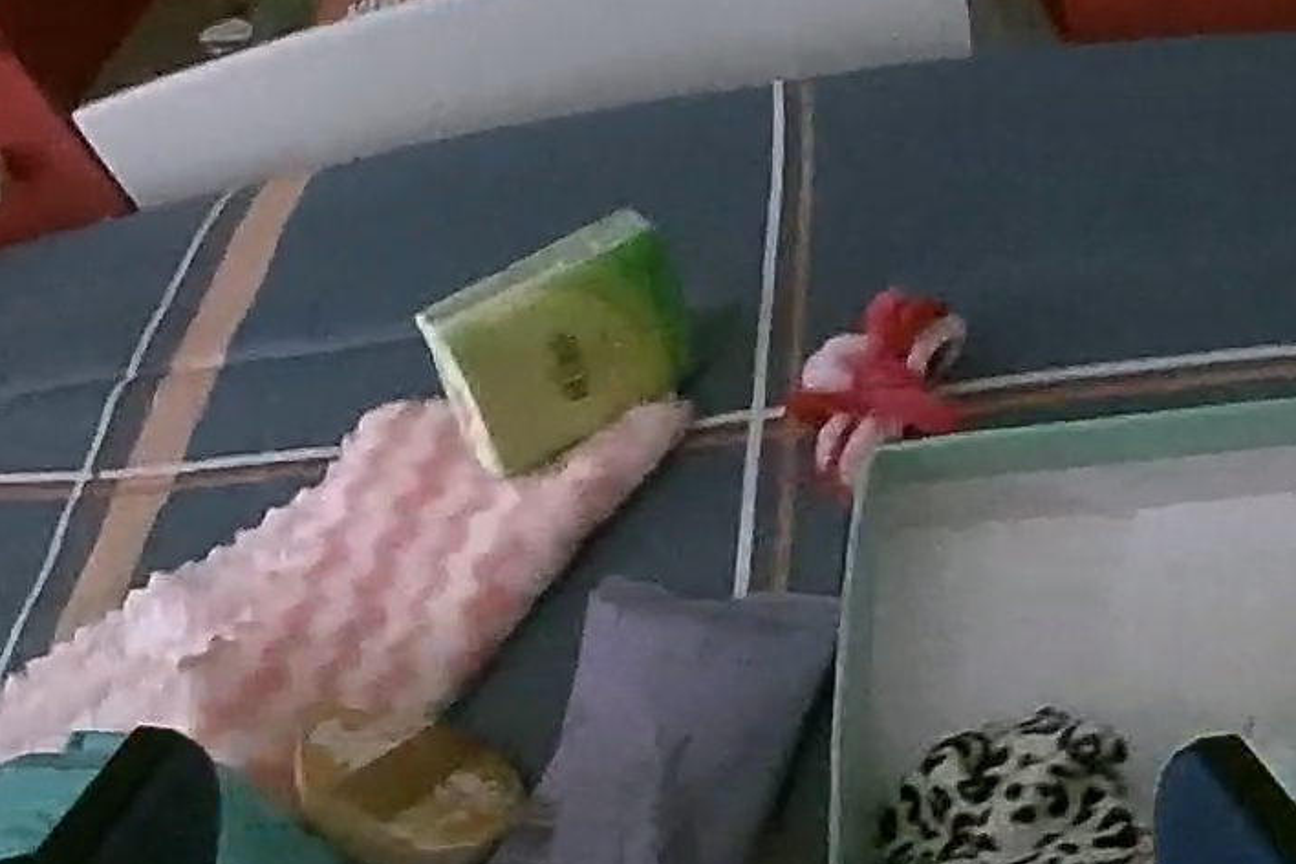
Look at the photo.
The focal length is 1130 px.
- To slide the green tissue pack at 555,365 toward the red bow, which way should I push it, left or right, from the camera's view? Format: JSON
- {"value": "right"}
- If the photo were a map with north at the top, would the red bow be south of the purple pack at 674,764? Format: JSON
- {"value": "no"}
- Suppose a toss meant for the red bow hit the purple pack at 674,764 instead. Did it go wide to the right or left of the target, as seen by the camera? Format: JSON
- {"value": "left"}
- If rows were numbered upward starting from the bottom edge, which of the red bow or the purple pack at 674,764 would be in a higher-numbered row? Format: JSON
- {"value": "the red bow"}
